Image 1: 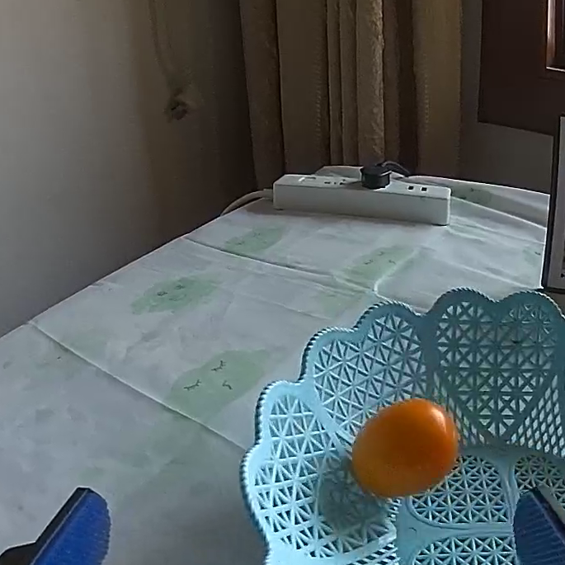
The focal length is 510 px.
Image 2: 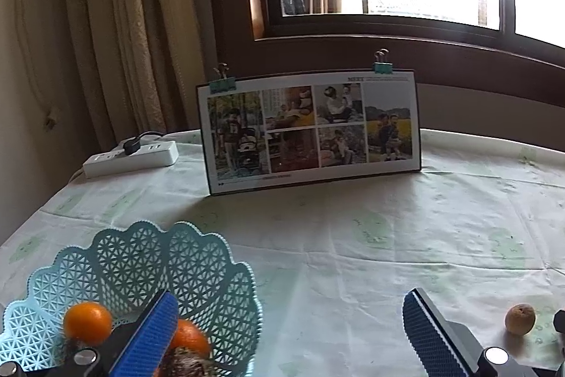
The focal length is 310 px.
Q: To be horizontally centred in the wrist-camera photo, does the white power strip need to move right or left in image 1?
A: left
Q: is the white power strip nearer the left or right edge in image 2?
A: left
